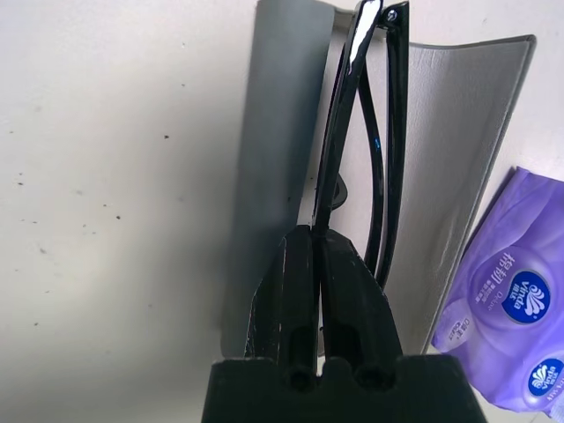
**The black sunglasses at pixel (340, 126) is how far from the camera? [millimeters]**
119mm

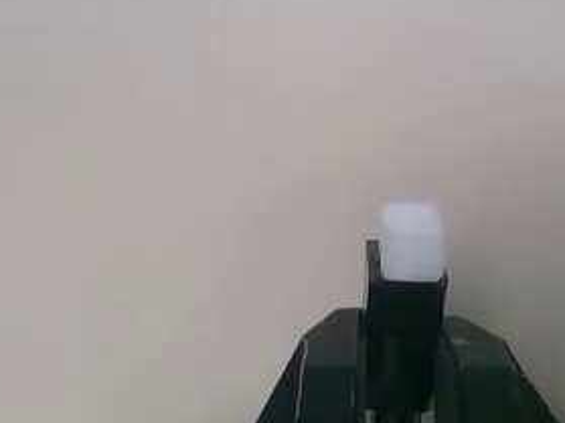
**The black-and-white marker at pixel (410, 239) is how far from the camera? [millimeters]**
121mm

